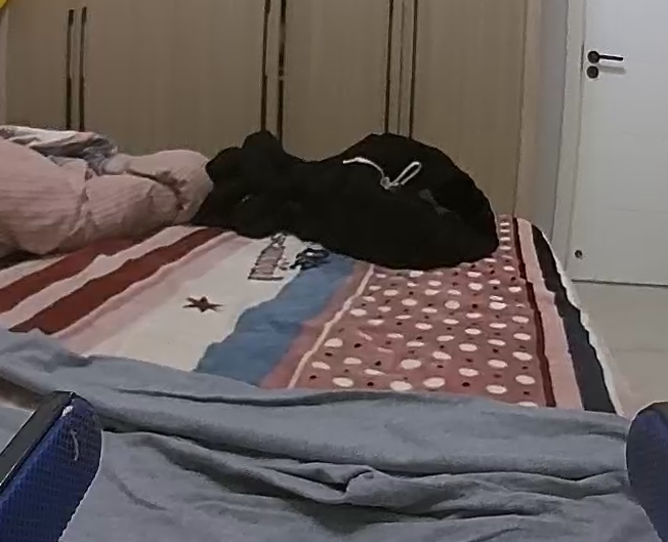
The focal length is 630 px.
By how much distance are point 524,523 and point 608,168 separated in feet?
8.13

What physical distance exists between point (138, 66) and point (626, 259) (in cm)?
221.3

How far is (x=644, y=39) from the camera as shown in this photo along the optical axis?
233.5 cm

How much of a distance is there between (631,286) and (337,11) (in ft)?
5.73

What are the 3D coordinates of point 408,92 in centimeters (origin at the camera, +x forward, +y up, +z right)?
(205.9, 59.7, 24.8)

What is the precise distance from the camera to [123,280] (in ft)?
3.03

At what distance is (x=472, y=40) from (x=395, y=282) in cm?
134.9

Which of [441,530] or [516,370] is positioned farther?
[516,370]

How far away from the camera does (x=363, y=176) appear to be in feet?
3.41

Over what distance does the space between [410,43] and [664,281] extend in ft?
5.31

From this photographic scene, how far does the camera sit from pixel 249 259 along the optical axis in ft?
3.42

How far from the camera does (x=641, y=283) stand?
2642 millimetres

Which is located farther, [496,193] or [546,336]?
[496,193]

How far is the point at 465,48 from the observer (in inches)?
78.09

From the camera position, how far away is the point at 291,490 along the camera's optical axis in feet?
1.32

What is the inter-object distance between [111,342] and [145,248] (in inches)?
16.52

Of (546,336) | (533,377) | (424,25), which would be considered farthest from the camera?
(424,25)

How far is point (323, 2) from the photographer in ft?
6.64

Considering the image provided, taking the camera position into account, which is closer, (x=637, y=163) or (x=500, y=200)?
(x=500, y=200)

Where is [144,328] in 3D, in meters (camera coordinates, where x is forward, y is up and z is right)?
(0.741, -0.071, -0.228)

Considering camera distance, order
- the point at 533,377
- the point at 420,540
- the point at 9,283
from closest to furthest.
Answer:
1. the point at 420,540
2. the point at 533,377
3. the point at 9,283

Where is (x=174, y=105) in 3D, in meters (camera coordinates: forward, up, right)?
(2.225, 0.603, -0.591)

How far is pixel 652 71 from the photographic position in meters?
2.37
